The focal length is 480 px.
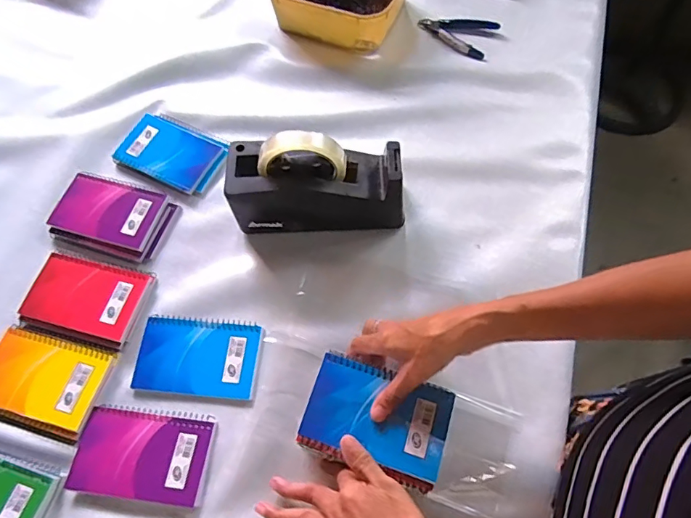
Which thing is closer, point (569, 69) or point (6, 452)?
point (6, 452)

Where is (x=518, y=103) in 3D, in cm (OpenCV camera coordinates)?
(24.6, -22.1, 68.0)

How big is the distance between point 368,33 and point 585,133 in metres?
0.334

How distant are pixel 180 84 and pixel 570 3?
2.034 ft

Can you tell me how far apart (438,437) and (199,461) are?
0.241 meters

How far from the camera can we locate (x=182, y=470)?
0.479 metres

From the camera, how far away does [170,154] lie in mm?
649

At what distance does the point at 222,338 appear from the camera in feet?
1.768

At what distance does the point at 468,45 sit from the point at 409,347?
519 millimetres

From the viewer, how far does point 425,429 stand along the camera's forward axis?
0.438m

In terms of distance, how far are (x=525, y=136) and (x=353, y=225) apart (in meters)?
0.279

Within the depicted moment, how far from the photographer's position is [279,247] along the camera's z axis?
1.918 feet

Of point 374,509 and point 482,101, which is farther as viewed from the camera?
point 482,101

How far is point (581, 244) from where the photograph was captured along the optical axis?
573 millimetres

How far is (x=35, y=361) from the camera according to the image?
520 mm

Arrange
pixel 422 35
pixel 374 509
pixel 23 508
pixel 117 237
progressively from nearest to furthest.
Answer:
1. pixel 374 509
2. pixel 23 508
3. pixel 117 237
4. pixel 422 35

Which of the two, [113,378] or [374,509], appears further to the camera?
[113,378]

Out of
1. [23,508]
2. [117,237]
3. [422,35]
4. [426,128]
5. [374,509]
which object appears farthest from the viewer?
[422,35]

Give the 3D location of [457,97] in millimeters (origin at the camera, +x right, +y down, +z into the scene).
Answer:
(161, -232, 687)

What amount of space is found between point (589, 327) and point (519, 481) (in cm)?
18.2

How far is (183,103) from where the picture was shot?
0.700 metres

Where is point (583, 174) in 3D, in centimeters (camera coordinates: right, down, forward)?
(30.7, -10.9, 61.7)

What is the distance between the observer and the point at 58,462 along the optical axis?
0.487 m
